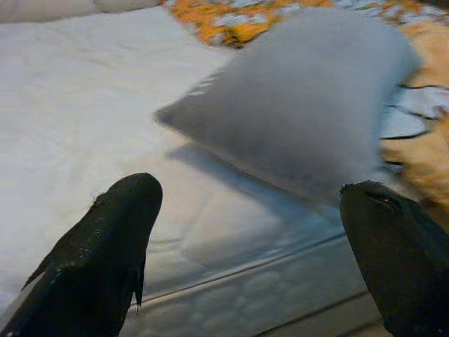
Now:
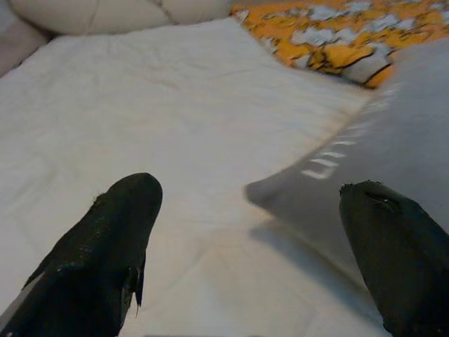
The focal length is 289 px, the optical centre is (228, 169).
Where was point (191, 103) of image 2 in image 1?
[121, 76]
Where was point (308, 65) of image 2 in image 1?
[222, 42]
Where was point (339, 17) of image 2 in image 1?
[256, 5]
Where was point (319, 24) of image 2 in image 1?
[238, 11]
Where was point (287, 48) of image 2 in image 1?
[207, 30]
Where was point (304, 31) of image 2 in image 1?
[224, 17]
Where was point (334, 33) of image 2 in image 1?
[249, 17]
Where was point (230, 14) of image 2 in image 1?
[159, 3]
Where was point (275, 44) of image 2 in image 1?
[197, 27]
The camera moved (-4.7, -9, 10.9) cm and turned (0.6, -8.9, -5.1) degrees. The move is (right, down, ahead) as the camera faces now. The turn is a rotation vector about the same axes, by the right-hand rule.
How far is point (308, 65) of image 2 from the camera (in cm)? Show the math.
Same point in image 1: (222, 42)
Lens distortion: small
Without the rotation = (222, 42) rotated by (-0.6, 8.9, 5.1) degrees = (278, 46)
Parallax in x = 278 - 308 = -30 px
Pixels from centre = 278 - 228 = 50 px
Depth = (focal length × move right - pixels from centre × move ahead) / parallax = (289 × (-4.7) - 50 × 10.9) / (-30) = (-1358.3 - 545) / (-30) = -1903.3 / (-30) = 63.4 cm
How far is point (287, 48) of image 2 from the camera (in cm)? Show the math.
Same point in image 1: (207, 30)
Lens distortion: small
Without the rotation = (207, 30) rotated by (-0.6, 8.9, 5.1) degrees = (264, 34)
Parallax in x = 264 - 287 = -23 px
Pixels from centre = 264 - 228 = 36 px
Depth = (focal length × move right - pixels from centre × move ahead) / parallax = (289 × (-4.7) - 36 × 10.9) / (-23) = (-1358.3 - 392.4) / (-23) = -1750.7 / (-23) = 76.1 cm
